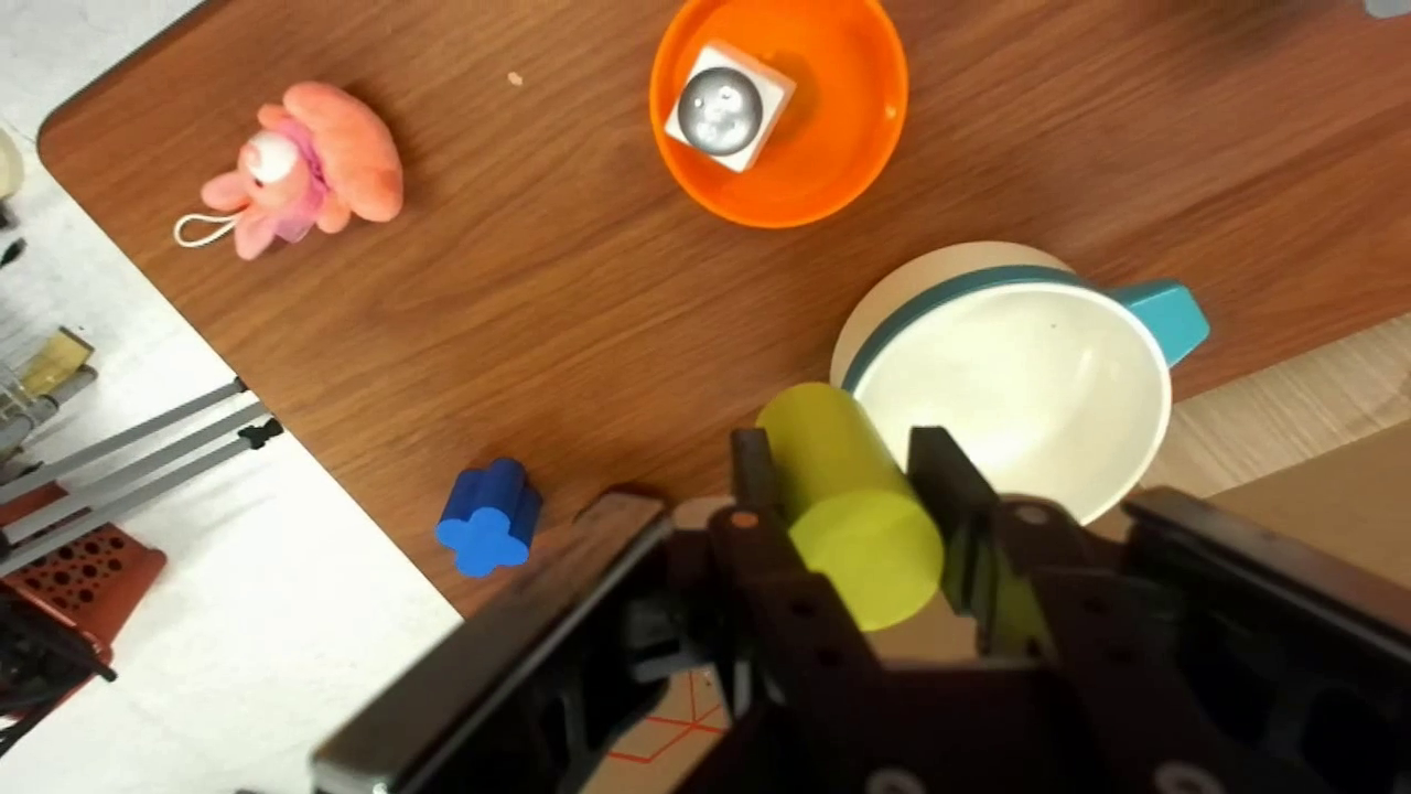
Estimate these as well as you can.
Operator: Splitting the picture with one vertical line so the yellow cylinder located at (864,533) and the teal handle land on different sides, which side gets the yellow cylinder located at (864,533): left or right?
Robot: left
Operator: If a sensor reports each object's distance from the lens in meters, which reading would be lower, the teal handle or the yellow cylinder located at (864,533)?
Robot: the yellow cylinder
Operator: If things can only be pushed leftward in the camera's view, which of the blue block located at (487,525) or the teal handle should be pushed to widen the gap between them?
Robot: the blue block
Operator: Is the blue block located at (487,525)'s pixel column index in the image higher than the yellow cylinder located at (864,533)'s?
Robot: no
Operator: If you set aside whichever of the yellow cylinder located at (864,533) and the teal handle is farther from the camera, is the yellow cylinder located at (864,533) what remains?
Robot: yes
